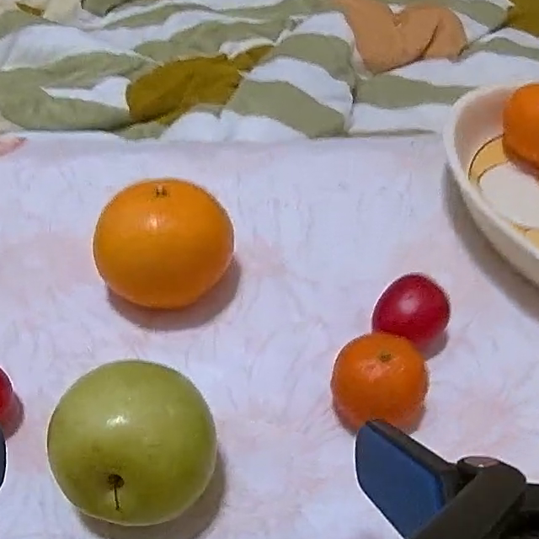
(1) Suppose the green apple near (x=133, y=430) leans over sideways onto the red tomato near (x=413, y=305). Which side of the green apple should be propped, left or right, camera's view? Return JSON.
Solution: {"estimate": "right"}
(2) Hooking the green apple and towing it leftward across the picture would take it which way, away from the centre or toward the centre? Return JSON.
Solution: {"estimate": "away from the centre"}
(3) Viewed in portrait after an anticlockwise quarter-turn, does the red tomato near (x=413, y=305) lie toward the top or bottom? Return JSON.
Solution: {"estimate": "top"}
